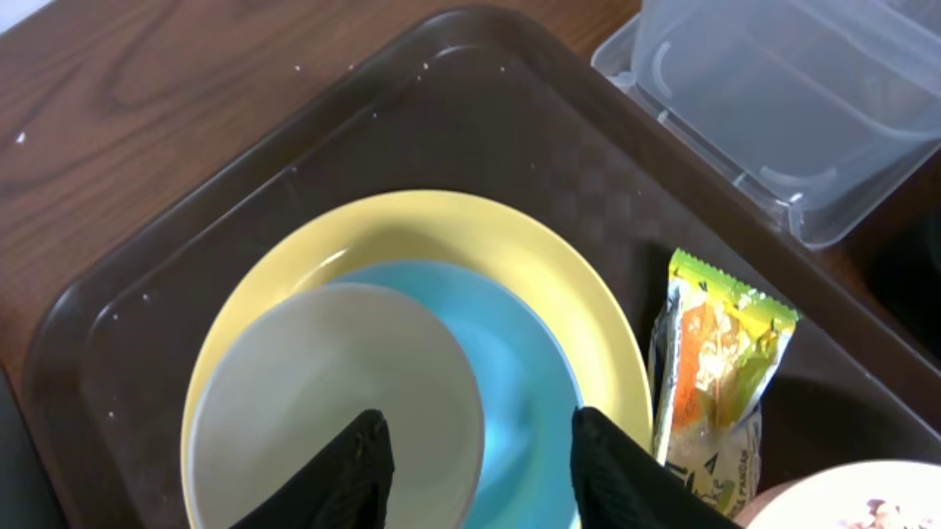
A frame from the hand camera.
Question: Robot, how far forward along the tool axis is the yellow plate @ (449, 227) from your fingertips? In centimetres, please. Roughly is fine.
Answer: 13 cm from the fingertips.

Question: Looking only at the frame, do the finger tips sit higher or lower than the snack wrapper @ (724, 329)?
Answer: The finger tips are lower in the frame.

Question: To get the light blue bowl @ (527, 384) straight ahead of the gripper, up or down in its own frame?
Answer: Shift down.

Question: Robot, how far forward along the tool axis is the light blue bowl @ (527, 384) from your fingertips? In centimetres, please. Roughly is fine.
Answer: 6 cm from the fingertips.

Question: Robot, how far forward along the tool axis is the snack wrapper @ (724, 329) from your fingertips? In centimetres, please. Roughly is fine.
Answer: 9 cm from the fingertips.

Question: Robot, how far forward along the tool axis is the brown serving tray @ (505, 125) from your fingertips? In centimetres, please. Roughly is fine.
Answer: 18 cm from the fingertips.

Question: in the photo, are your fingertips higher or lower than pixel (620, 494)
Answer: The fingertips are higher in the photo.

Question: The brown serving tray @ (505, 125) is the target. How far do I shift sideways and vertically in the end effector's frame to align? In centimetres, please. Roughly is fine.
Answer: Move 2 cm right and 3 cm up.

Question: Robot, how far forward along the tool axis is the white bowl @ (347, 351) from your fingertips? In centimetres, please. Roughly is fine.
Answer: 4 cm from the fingertips.

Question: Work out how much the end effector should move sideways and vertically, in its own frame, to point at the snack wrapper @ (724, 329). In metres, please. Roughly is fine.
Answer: Shift 0.10 m right and 0.03 m down.

